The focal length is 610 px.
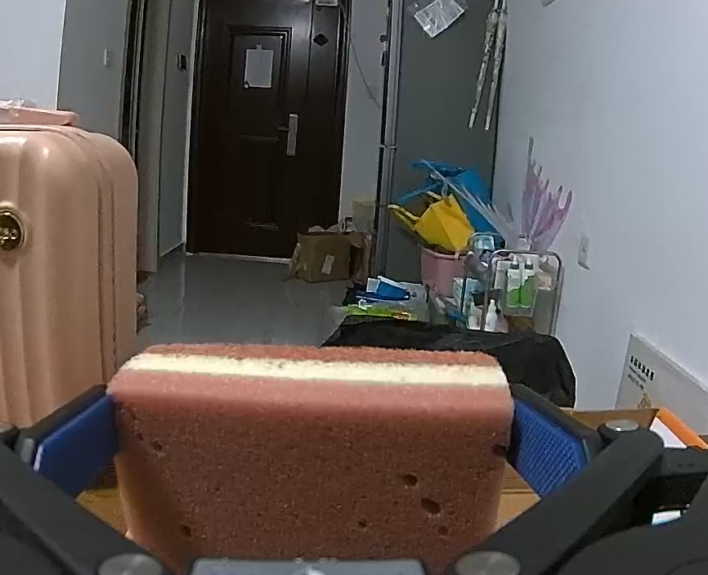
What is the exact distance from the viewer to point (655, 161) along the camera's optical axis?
52.45 inches

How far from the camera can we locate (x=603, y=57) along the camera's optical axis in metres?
1.61

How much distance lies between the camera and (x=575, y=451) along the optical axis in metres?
0.11

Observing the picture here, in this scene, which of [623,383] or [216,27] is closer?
[623,383]

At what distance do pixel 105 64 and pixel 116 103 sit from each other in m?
0.29

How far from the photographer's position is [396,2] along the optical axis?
271.7 cm

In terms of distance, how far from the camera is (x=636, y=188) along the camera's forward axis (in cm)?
143.8

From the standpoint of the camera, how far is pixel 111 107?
9.908ft

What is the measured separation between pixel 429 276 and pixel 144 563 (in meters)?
2.71

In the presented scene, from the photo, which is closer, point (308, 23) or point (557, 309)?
point (557, 309)

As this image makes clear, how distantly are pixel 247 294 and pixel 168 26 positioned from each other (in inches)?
72.80

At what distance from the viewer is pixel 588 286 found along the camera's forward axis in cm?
172.1

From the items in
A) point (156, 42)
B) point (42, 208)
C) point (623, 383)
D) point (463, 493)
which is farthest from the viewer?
point (156, 42)

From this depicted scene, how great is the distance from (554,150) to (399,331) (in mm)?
1201

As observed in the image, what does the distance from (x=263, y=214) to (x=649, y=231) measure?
3.66m

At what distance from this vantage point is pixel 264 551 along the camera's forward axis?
0.14 metres

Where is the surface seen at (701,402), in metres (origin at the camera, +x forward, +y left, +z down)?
(1.057, -0.689, 0.237)

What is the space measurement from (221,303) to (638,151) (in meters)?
2.60

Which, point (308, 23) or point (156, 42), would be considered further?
point (308, 23)

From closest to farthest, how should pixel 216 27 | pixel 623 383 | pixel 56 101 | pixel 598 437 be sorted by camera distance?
pixel 598 437 → pixel 623 383 → pixel 56 101 → pixel 216 27

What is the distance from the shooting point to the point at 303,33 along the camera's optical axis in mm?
4378

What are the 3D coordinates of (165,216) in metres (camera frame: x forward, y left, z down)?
(4.207, 1.342, -0.500)

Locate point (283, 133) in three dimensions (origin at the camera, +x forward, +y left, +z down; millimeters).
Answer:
(4560, 536, -1173)
